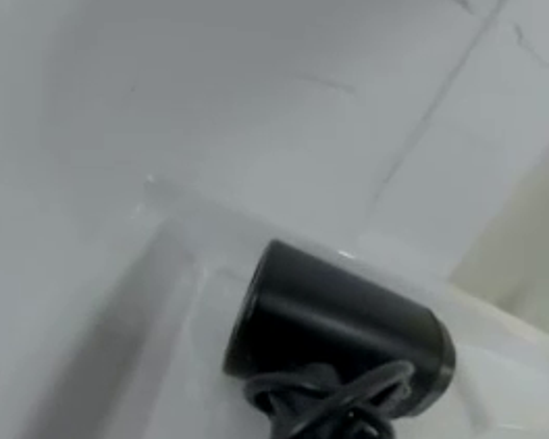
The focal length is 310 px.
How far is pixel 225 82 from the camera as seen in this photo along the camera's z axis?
0.785 feet

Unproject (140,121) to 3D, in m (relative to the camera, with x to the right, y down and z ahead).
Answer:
(-0.106, -0.080, 0.256)

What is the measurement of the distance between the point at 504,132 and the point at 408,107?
0.08 metres

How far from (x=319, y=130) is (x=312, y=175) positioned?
0.04m

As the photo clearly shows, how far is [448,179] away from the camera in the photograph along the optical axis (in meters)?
0.23

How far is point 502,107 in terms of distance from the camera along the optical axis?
0.21 meters

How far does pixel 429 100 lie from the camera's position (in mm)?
218

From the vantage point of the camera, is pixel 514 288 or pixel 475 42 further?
pixel 514 288

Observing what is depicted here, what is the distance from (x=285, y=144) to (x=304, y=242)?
7.8 cm

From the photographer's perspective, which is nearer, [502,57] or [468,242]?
[502,57]

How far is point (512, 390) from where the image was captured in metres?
0.21

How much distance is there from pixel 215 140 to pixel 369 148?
11.7cm

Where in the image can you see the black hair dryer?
(340, 327)

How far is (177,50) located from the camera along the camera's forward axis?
0.771 ft

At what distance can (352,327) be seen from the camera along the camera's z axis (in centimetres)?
14.7

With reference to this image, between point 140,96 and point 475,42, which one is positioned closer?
point 475,42

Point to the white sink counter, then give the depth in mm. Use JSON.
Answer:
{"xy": [516, 363], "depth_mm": 245}

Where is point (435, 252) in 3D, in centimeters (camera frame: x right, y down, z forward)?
(14.3, 2.5, 25.8)

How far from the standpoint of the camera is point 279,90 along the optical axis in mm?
236
